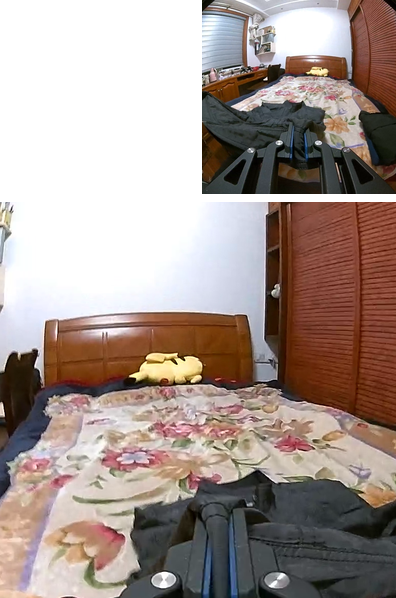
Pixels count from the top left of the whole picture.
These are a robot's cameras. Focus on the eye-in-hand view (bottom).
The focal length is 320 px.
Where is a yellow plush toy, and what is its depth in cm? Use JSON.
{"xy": [169, 368], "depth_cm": 176.5}
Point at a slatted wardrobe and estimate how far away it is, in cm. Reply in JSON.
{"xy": [393, 291], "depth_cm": 104.5}
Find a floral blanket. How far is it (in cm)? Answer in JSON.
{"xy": [147, 455], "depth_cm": 87.0}
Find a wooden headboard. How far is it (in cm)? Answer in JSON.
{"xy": [147, 341], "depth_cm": 184.6}
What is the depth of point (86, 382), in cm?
173.9
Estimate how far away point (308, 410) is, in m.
1.246
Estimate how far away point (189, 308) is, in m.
1.939
